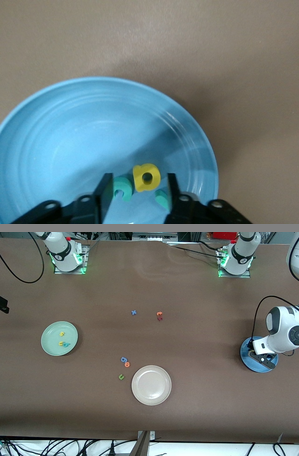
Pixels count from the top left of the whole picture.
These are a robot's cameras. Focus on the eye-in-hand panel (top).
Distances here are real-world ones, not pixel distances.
Between the point at (162, 187) and the point at (110, 184), the distance is 2 in.
The actual distance between the blue plate @ (70, 140) and the point at (245, 74) is close to 7 in.
Relative to the camera, the blue plate @ (70, 140) sits at a depth of 6 in.
From the viewpoint of this photo, the point at (81, 117) is 6 in away.
In this image, the depth of the point at (110, 184) is roughly 6 in.
The distance separating the point at (23, 72) and the point at (217, 65) is roughly 7 in.
From the viewpoint of this photo, the point at (162, 187) is 7 in away.
